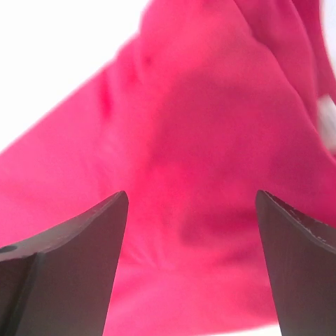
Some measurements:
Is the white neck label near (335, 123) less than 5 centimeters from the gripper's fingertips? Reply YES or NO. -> NO.
